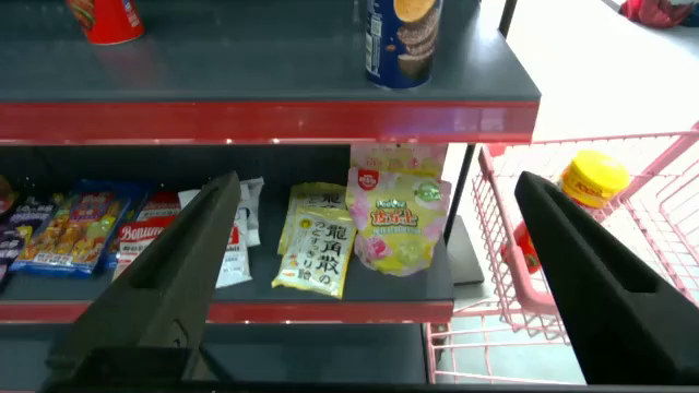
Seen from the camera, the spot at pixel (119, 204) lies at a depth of 77.3 centimetres.
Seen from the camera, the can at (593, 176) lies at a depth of 43.1 centimetres.
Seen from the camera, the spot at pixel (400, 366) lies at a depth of 94.6 centimetres.
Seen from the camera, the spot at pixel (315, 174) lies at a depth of 82.0 centimetres.
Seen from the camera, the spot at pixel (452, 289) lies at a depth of 66.4 centimetres.
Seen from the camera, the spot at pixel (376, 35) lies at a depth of 31.2 centimetres.
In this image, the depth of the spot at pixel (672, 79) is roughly 237.5 centimetres.
